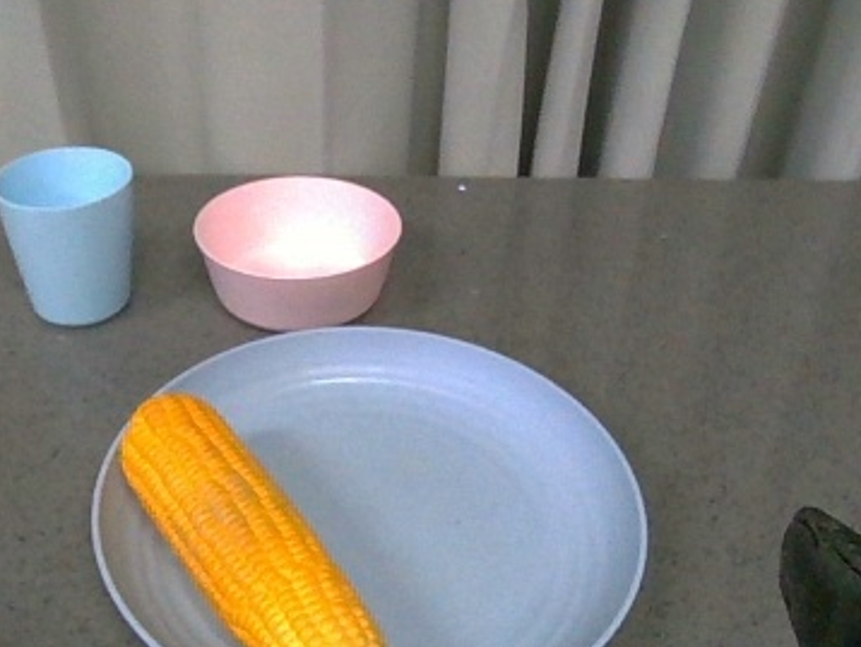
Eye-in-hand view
the corn depth value (cm):
33.9
the plate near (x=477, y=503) camera distance (cm):
42.5
lateral gap from the fingertips to the corn (cm; count right as positive):
-2.3
the plate lateral offset from the gripper axis (cm; count right as positive):
6.8
the corn vertical displacement from fingertip boresight, wrist camera (cm; use signs: + is down):
17.4
